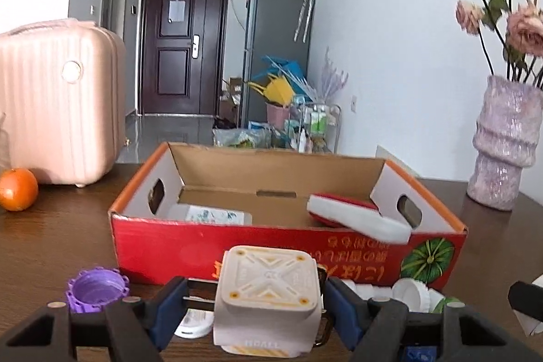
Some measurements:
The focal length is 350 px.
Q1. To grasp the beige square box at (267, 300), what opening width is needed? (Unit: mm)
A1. 40 mm wide.

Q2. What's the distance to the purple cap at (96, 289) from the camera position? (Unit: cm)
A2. The purple cap at (96, 289) sits about 27.5 cm away.

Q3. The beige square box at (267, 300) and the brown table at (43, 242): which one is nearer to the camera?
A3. Going with the beige square box.

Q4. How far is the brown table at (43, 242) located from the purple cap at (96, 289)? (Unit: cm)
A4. That's roughly 13.0 cm.

